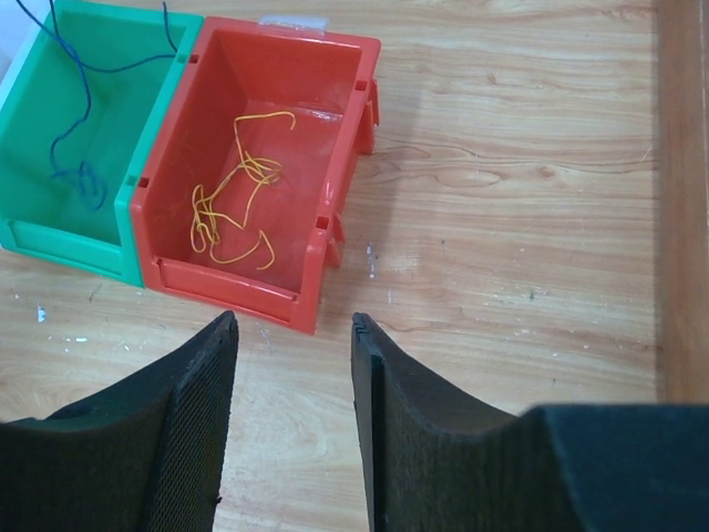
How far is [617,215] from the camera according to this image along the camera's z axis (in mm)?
328

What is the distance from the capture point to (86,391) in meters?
0.325

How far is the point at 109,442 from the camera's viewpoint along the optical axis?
0.167ft

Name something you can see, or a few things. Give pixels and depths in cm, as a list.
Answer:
- red bin (215, 277): 29.2 cm

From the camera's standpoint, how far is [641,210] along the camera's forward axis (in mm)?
328

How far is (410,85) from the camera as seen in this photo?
0.368 m

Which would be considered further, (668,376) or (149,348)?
(149,348)

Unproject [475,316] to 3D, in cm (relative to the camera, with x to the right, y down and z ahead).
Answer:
(7.8, 3.3, 31.8)

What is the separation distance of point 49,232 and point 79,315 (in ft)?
0.222

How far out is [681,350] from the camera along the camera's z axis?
0.930ft

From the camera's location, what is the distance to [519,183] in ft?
1.114

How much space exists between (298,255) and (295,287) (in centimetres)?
2.3

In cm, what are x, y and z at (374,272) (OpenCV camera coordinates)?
(1.3, 0.4, 33.1)

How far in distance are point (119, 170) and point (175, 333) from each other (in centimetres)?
14.3

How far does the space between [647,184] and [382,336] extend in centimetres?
29.1

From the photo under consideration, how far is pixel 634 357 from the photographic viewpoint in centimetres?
30.3

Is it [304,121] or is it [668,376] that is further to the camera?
[304,121]

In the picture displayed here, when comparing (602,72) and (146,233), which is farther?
(602,72)
